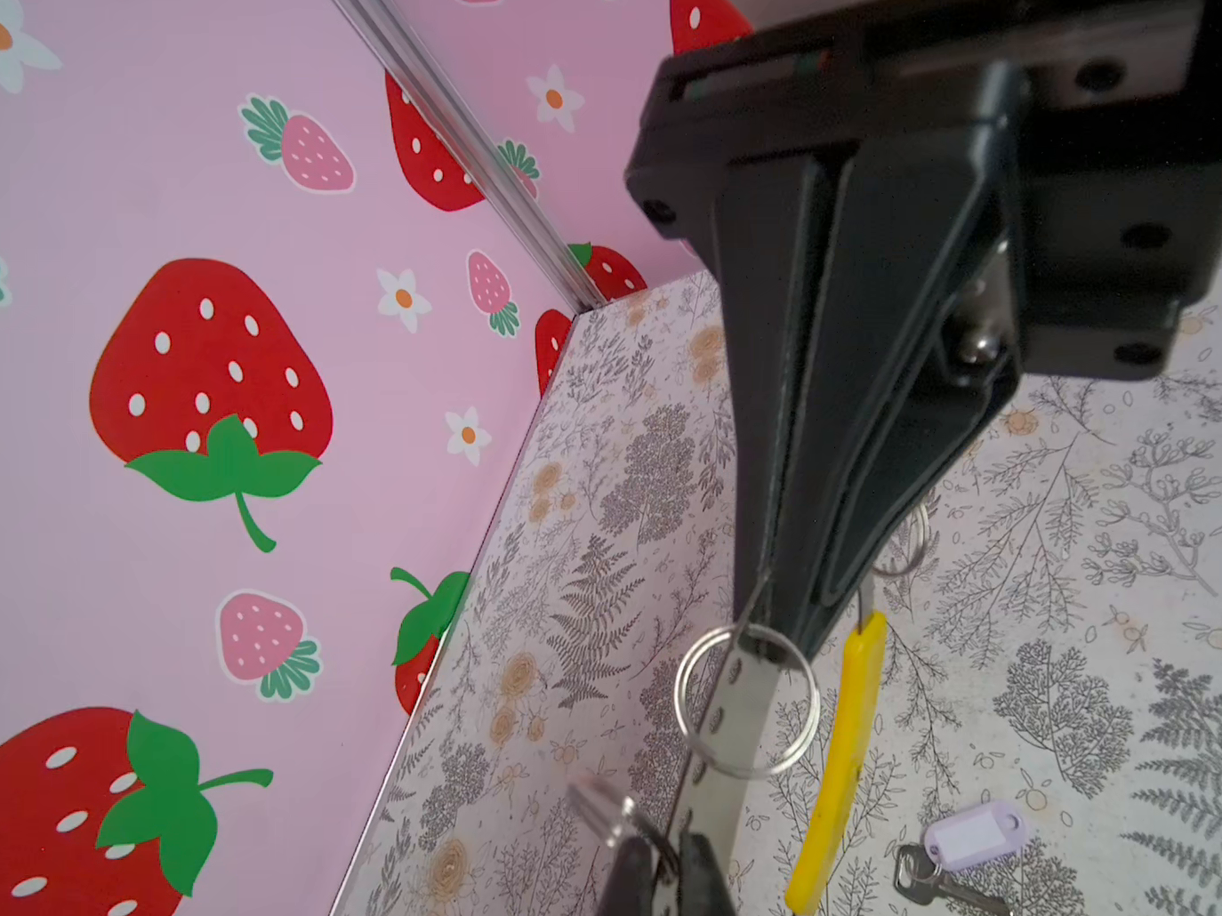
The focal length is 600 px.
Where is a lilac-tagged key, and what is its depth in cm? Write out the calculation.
Position in the image: (986, 832)
Endpoints: (928, 852), (1025, 818)
Size in pixels = sqrt((1025 - 928)^2 + (852 - 818)^2) = 103 px
Actual size ≈ 5.0 cm
Depth = focal length * actual size / size in pixels = 600 * 5.0 / 103 = 29.1 cm
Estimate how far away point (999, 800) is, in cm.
30.4
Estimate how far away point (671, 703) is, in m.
0.436
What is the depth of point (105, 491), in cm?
43.4
